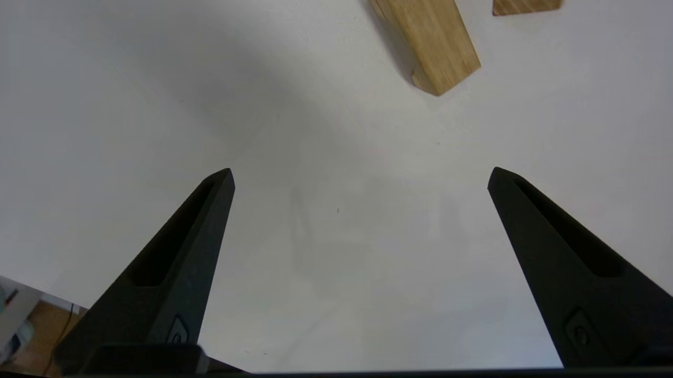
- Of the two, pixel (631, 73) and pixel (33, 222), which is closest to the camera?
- pixel (33, 222)
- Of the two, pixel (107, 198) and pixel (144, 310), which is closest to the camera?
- pixel (144, 310)
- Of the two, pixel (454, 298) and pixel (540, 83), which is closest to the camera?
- pixel (540, 83)
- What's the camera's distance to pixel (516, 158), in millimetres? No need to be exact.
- 255 millimetres
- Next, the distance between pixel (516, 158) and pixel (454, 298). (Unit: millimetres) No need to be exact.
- 141 millimetres
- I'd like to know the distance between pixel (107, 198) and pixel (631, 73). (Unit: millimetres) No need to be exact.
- 363 millimetres
